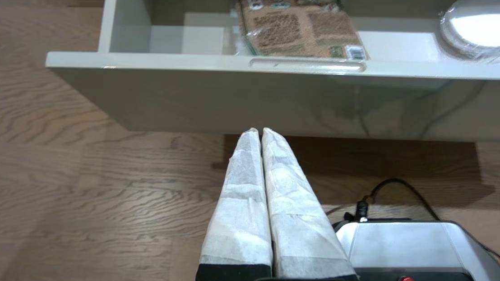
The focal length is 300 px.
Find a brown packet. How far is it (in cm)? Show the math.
Pixel: (296, 24)
Opposite edges: (240, 24), (352, 24)
Span in pixels = 352 - 240 = 112 px
True span ≈ 19.0 cm
Distance from the camera = focal length * true span / span in pixels = 300 * 19.0 / 112 = 50.9 cm
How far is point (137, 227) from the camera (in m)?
0.88
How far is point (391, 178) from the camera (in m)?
0.91
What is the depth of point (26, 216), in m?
0.89
